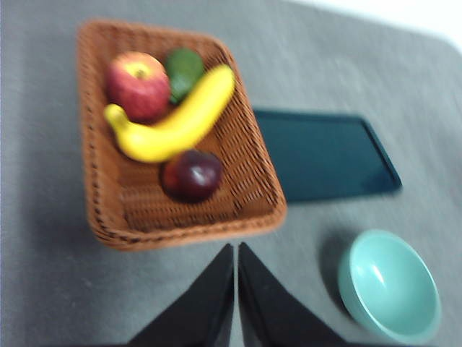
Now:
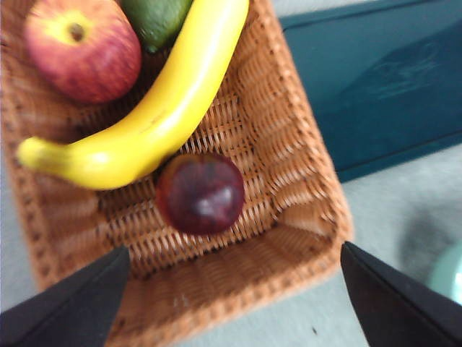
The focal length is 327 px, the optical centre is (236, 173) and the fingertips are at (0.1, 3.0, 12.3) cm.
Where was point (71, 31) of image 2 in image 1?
[137, 73]
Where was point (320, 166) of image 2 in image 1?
[268, 169]
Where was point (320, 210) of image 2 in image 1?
[266, 196]
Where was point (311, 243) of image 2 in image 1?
[259, 213]
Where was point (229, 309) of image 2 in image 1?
[206, 232]
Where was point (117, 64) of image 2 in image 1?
[157, 95]
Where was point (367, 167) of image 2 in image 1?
[297, 203]
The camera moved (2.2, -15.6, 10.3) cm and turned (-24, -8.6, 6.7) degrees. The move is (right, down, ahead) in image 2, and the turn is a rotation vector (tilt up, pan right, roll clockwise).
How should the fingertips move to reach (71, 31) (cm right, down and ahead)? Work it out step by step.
In image 1: (137, 73)
Lens distortion: small
Without the rotation = (137, 73) rotated by (24, 8.6, -6.7) degrees = (149, -88)
Disparity in y = -88 - 31 = -119 px
Pixels from centre = -88 - 173 = -261 px
Depth = (focal length * move down - pixels from centre * move ahead) / disparity = (327 * (-15.6) - (-261) * 10.3) / (-119) = (-5101.2 - (-2688.3)) / (-119) = -2412.9 / (-119) = 20.3 cm
Right of the camera = (x - centre x) * depth / focal length = (71 - 236) * 20.3 / 327 = -10.2 cm
Down from the camera = (y - centre y) * depth / focal length = (31 - 173) * 20.3 / 327 = -8.8 cm
From the fingertips = (right, down, depth) - fingertips = (-10.2, -8.8, 20.3) - (0.1, 3.0, 12.3) = (-10.3, -11.8, 8.0) cm
If I closed now, would that point be between the fingertips? no
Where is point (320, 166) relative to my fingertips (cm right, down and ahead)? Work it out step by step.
In image 1: (268, 169)
Lens distortion: small
Without the rotation = (268, 169) rotated by (24, 8.6, -6.7) degrees = (316, 13)
Disparity in y = 13 - 166 = -153 px
Pixels from centre = 13 - 173 = -160 px
Depth = (focal length * move down - pixels from centre * move ahead) / disparity = (327 * (-15.6) - (-160) * 10.3) / (-153) = (-5101.2 - (-1648)) / (-153) = -3453.2 / (-153) = 22.6 cm
Right of the camera = (x - centre x) * depth / focal length = (320 - 236) * 22.6 / 327 = 5.8 cm
Down from the camera = (y - centre y) * depth / focal length = (166 - 173) * 22.6 / 327 = -0.5 cm
From the fingertips = (right, down, depth) - fingertips = (5.8, -0.5, 22.6) - (0.1, 3.0, 12.3) = (5.7, -3.5, 10.3) cm
If I closed now, would that point be between the fingertips? no
